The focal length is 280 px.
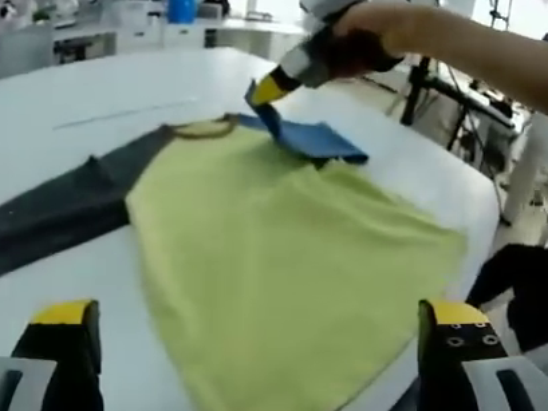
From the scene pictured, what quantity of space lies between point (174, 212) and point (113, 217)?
0.066m

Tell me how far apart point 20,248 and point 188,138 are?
0.928ft

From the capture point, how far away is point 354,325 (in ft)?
0.714

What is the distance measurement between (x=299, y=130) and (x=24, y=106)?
615 millimetres

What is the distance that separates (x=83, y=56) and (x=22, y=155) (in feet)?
14.393

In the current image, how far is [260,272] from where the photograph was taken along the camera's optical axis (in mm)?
246

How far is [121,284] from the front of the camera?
0.673ft

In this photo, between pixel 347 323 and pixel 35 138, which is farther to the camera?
pixel 35 138

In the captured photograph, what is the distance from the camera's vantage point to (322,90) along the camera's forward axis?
2.500 feet

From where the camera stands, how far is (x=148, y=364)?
161mm

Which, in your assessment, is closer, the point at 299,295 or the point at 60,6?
the point at 299,295

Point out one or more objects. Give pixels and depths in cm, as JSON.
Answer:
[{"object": "brown collar", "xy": [202, 127], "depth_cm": 43.8}, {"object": "blue sleeve", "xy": [318, 139], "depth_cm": 46.6}]

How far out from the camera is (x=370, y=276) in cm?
26.2

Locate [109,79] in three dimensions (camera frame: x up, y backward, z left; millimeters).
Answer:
(324, -599, 429)

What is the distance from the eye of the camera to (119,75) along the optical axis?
63.6 centimetres

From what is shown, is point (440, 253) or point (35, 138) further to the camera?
point (35, 138)

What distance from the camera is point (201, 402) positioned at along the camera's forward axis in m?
0.150

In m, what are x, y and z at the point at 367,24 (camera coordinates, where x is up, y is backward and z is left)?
(0.172, -0.224, -0.094)
